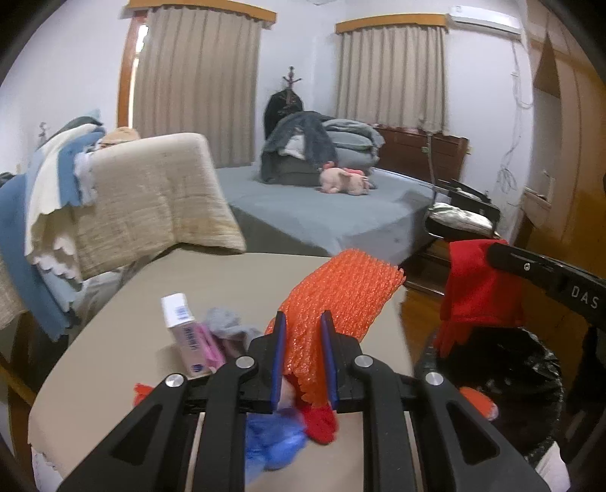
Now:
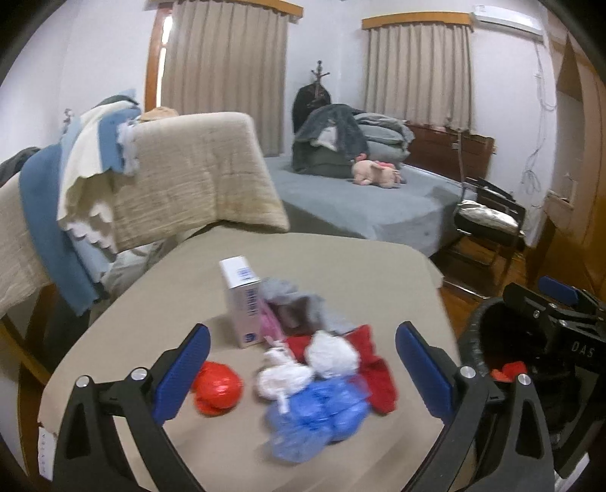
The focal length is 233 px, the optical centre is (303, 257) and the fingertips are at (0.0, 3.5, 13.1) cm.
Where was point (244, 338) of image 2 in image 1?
[192, 369]
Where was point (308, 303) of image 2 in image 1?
[246, 337]
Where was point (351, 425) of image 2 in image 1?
[286, 456]
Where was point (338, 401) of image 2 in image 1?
[271, 434]
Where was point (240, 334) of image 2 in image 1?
[188, 365]
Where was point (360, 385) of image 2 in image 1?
[296, 417]
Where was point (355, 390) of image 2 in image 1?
[290, 423]
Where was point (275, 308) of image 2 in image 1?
[219, 340]
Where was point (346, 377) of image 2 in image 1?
[281, 411]
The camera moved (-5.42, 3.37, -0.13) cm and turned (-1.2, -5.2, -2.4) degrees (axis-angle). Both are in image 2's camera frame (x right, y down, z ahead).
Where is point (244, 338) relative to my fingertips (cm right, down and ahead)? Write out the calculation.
In image 1: (192, 369)
Lens distortion: too large to triangulate
Estimated depth ≈ 27.0 cm
Right of the camera ≈ -7.3 cm
Down from the camera ≈ 10.1 cm
Offset = (right, down, depth) − fingertips = (-7.3, 10.1, 27.0) − (0.0, 3.5, 13.1) = (-7.3, 6.6, 13.9) cm
Between the fingers? no
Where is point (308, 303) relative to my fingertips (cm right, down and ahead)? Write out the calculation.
In image 1: (246, 337)
Lens distortion: too large to triangulate
Estimated depth ≈ 26.8 cm
Right of the camera = (x − centre x) × depth / focal length = (308 − 303) × 26.8 / 233 = 0.6 cm
Down from the camera = (y − centre y) × depth / focal length = (303 − 257) × 26.8 / 233 = 5.3 cm
Offset = (right, down, depth) − fingertips = (0.6, 5.3, 26.8) − (0.0, 3.5, 13.1) = (0.6, 1.8, 13.7) cm
Between the fingers? no
